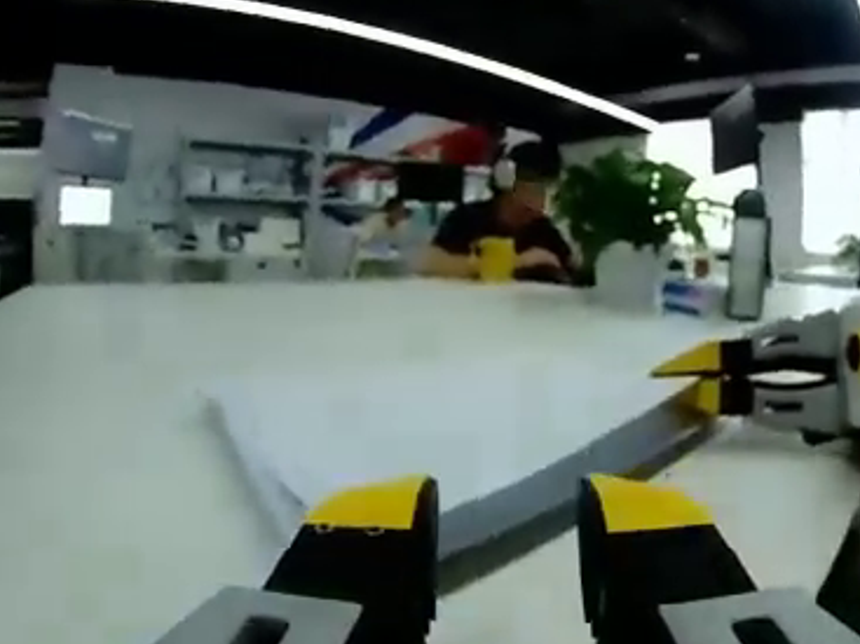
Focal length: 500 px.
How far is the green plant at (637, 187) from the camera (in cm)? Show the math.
Physical span ≈ 18.2 cm
Edge pixels: (632, 154), (647, 247)
Apparent span = √((647 - 632)² + (247 - 154)²) = 94 px
Distance = focal length × physical span / apparent span = 500 × 18.2 / 94 = 96.8 cm
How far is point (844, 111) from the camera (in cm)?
443.4
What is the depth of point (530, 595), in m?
0.147
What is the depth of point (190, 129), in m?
4.301
